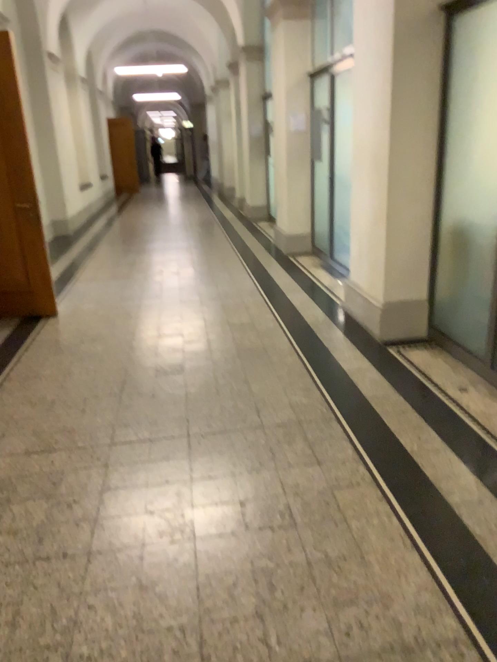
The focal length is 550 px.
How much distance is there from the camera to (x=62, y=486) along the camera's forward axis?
2.50m

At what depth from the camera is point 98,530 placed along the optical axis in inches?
86.7

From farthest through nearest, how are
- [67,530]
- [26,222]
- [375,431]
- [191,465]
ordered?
1. [26,222]
2. [375,431]
3. [191,465]
4. [67,530]

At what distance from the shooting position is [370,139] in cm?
390

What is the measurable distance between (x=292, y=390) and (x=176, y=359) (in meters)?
0.97

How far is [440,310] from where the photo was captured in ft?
13.2

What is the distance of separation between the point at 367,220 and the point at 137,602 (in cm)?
313

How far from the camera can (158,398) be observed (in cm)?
333

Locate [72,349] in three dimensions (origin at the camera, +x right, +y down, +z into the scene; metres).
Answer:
(-1.37, 0.15, 4.23)

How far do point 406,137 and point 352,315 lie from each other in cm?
154

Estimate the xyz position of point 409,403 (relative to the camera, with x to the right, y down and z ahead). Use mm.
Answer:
(904, 422, 3105)

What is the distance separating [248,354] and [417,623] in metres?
2.40

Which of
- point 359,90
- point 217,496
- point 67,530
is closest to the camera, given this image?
point 67,530

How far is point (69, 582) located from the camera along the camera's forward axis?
1951mm

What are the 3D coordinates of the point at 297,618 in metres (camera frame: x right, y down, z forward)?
(0.15, 0.93, 1.76)

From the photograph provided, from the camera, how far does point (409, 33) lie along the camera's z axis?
3455mm

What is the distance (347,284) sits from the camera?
4910 millimetres

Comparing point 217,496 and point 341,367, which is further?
point 341,367

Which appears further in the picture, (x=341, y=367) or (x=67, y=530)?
(x=341, y=367)

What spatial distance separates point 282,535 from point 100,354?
239 centimetres

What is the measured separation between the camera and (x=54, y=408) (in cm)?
327

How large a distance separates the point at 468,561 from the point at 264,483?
88cm

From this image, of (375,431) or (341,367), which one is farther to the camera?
(341,367)
